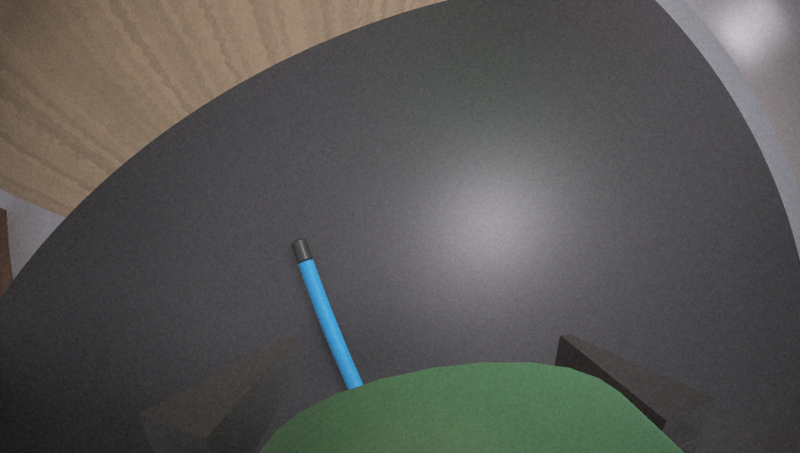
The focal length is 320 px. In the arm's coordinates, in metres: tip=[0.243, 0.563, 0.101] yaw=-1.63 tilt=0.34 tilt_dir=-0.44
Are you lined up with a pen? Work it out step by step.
Pen: at (325, 314)
Where the gripper would land: (409, 343)
Gap right in the image: about -0.045 m
Gap up in the image: about 0.015 m
Image right, in the arm's axes = (cos(yaw), sin(yaw)) = (cos(-1.63), sin(-1.63)) = (-0.059, -0.998)
Image up, in the arm's axes = (-sin(yaw), cos(yaw)) = (0.998, -0.059)
Move = gap right * image right + gap up * image up = -0.045 * (-0.059, -0.998) + 0.015 * (0.998, -0.059) = (0.018, 0.044) m
Target = tip + move = (0.243, 0.563) + (0.018, 0.044) = (0.261, 0.607) m
Distance to move = sqrt(0.018^2 + 0.044^2) = 0.048 m
Lined up (within 0.02 m)? 0.048 >= 0.02, so no
